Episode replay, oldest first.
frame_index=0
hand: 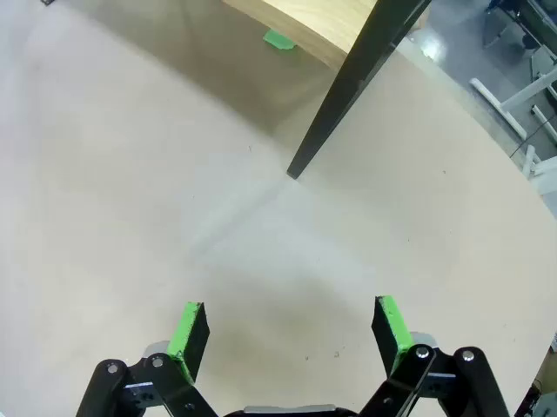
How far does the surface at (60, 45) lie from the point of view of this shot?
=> 26.1 centimetres
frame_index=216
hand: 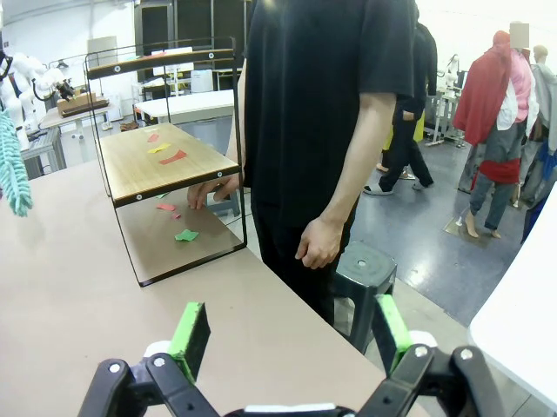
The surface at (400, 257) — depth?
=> 189.9 centimetres
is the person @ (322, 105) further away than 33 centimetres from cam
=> yes
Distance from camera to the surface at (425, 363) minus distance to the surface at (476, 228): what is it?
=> -206.2 centimetres
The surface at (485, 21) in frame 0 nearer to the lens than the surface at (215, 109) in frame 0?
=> no
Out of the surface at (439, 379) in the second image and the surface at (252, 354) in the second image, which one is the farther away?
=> the surface at (252, 354) in the second image
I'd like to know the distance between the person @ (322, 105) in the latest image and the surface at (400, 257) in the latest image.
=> 158.6 centimetres
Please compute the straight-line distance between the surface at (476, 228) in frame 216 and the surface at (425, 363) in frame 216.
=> 256.2 centimetres
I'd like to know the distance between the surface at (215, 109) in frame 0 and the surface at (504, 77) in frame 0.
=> 194.7 centimetres
